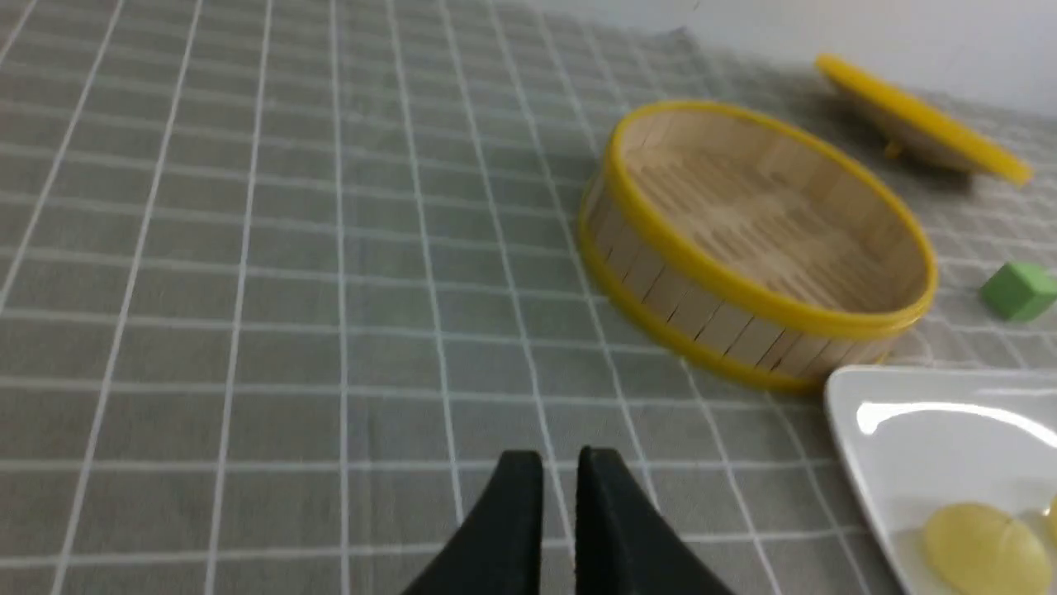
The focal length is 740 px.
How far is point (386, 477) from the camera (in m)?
0.326
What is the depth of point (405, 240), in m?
0.439
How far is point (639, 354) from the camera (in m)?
0.429
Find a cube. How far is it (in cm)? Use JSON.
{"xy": [1018, 292], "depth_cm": 58.0}
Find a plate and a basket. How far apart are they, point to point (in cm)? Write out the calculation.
Plate: at (945, 432), depth ≈ 45.5 cm
Basket: at (757, 250), depth ≈ 48.6 cm
Gap in the image plane ≈ 15.3 cm
Depth gap = 48.6 - 45.5 = 3.1 cm
Distance = √(gap in the image plane² + depth gap²) = √(15.3² + 3.1²) = 15.6 cm
